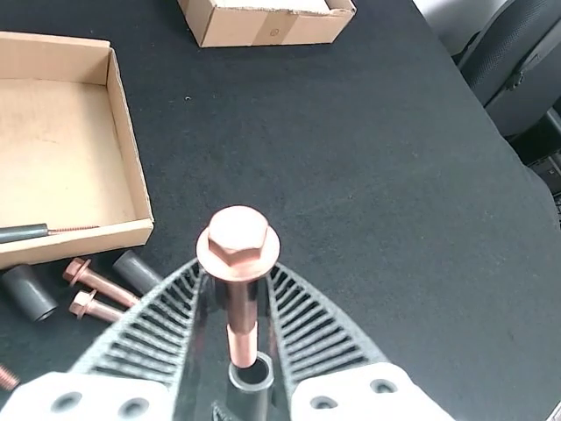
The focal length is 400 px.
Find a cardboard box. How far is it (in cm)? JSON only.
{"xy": [71, 170], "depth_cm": 28.3}
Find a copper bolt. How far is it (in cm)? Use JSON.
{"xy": [76, 272], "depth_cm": 25.1}
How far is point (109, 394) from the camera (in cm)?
7.1
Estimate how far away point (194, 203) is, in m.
0.323
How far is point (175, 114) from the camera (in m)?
0.349
